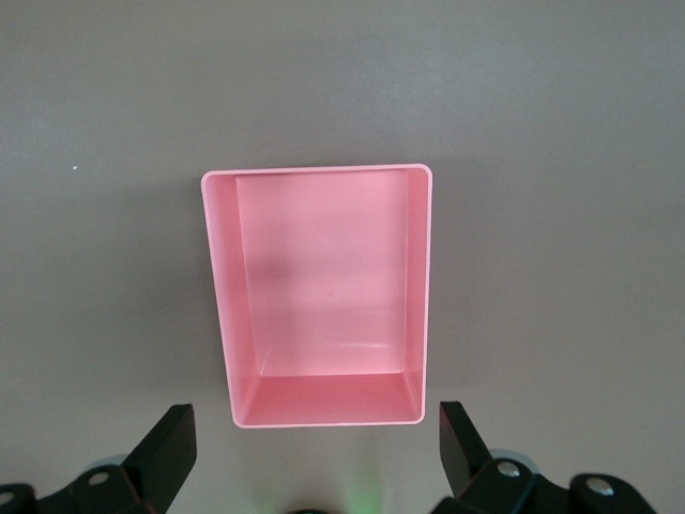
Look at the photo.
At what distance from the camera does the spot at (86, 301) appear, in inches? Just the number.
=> 22.7
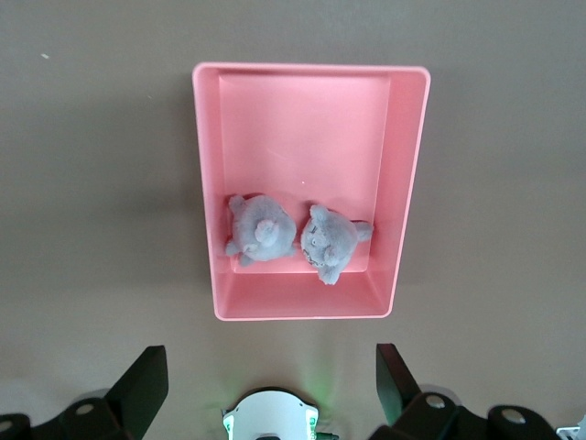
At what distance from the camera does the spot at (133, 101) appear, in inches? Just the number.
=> 17.6
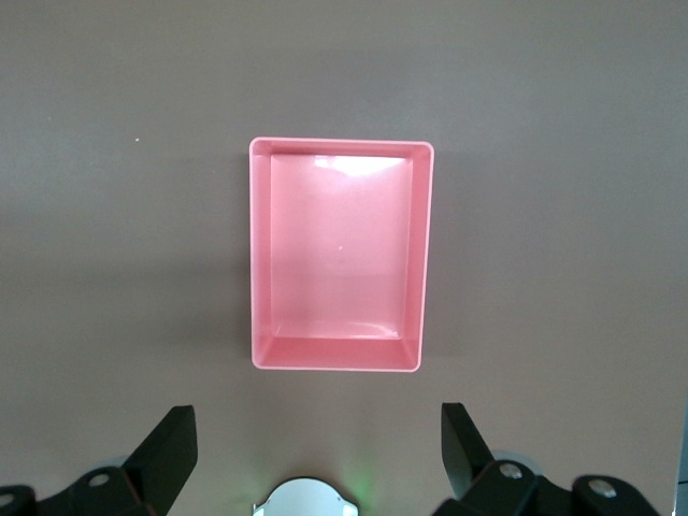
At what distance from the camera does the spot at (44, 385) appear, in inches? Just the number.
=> 27.8
